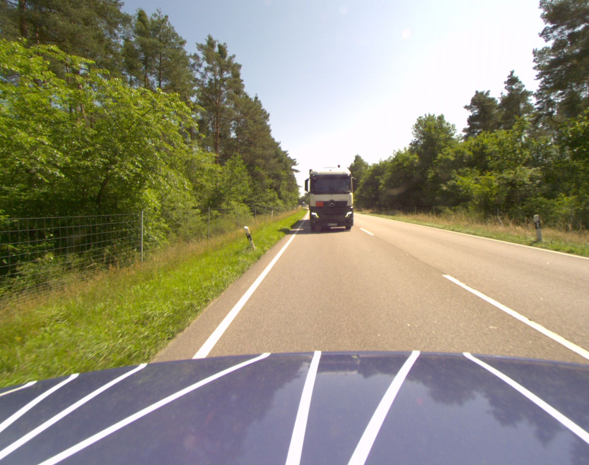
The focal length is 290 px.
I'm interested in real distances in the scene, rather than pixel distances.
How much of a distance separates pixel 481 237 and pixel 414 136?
3229 cm

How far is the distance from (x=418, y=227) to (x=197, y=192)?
2435 centimetres

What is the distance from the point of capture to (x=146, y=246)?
11.7 metres

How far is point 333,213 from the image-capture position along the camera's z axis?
17.2 metres

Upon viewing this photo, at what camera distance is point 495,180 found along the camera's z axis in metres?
27.1

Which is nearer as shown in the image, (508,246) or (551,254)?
(551,254)

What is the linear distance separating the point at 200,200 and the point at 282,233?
55.8 ft

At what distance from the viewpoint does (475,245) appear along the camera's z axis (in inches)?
400

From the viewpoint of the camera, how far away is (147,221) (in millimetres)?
12596

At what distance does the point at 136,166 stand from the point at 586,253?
13804 millimetres

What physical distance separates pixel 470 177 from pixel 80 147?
93.9ft

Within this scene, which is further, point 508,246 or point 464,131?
point 464,131

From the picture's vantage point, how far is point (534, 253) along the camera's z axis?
812cm

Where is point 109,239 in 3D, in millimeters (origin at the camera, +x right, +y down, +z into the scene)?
(-6543, 188, 11048)

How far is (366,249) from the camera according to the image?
10.2m

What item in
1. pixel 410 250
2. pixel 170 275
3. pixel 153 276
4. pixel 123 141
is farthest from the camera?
pixel 123 141

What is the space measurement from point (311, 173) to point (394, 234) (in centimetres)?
569

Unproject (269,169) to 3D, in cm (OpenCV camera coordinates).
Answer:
(-427, -1154, 5289)

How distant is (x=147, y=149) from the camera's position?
1146 cm

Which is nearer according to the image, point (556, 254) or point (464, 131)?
point (556, 254)

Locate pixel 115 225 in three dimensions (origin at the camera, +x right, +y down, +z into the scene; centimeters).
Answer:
(-606, -28, 1052)

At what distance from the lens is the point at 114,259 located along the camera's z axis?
989 centimetres

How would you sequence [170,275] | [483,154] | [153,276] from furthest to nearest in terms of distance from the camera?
[483,154] → [170,275] → [153,276]
